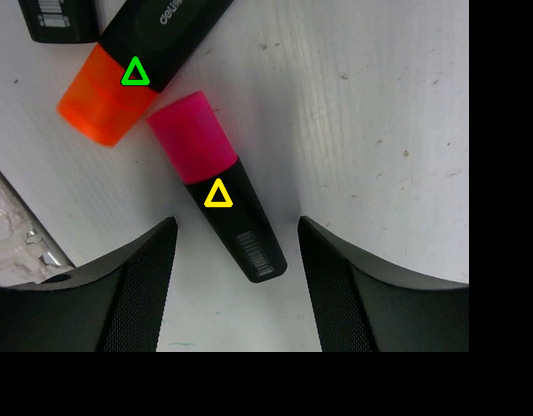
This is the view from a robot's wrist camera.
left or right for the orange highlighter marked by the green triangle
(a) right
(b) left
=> (b) left
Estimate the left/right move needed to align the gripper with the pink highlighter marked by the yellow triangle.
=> Left 0.008 m.
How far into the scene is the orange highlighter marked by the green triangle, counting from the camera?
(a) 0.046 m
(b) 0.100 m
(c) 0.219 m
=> (b) 0.100 m
